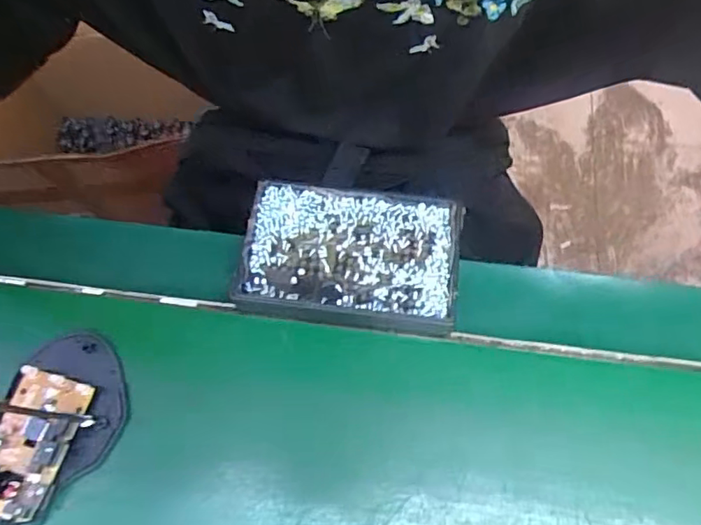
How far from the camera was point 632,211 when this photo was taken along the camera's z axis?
119.7 centimetres

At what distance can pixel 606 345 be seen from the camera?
355 millimetres

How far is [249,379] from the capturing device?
0.459m

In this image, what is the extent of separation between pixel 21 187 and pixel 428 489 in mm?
745

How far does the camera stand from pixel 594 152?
4.107 feet

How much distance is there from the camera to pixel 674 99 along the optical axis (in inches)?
49.48

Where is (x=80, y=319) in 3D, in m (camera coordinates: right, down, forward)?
(-0.197, 0.042, 0.407)

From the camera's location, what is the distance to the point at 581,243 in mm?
1180

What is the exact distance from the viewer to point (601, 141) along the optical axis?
126.0 centimetres

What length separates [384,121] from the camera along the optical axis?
0.432 meters

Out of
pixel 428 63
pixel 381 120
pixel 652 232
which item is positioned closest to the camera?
pixel 428 63

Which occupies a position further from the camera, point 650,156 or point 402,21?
point 650,156

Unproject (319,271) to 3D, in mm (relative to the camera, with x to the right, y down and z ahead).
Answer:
(-20, 6, 362)

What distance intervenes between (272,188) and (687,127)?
122.0cm

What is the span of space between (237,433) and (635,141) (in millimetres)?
1164

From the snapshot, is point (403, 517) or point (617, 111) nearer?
point (403, 517)

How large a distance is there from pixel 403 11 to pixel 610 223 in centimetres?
101.9

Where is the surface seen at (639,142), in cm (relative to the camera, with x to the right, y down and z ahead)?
(64.9, -27.1, 125.0)

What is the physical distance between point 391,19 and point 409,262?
5.87 inches

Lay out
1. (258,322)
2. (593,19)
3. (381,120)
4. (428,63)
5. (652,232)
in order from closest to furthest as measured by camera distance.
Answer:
(593,19) → (428,63) → (381,120) → (258,322) → (652,232)

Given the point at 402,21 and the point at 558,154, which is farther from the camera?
the point at 558,154

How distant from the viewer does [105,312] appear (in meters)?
0.417

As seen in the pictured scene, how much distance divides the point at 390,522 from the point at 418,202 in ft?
0.660
